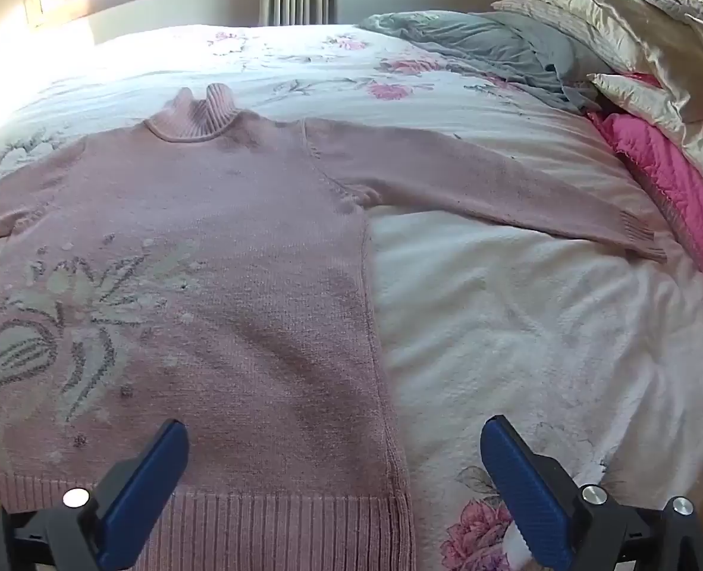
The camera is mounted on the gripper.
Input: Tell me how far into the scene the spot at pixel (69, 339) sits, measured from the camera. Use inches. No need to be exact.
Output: I'd say 11 inches.
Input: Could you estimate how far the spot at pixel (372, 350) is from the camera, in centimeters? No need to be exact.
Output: Close to 30 centimeters.
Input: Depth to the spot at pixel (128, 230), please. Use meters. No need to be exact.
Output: Around 0.35 meters.
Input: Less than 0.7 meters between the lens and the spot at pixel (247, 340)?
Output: Yep
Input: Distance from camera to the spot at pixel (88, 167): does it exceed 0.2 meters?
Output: Yep
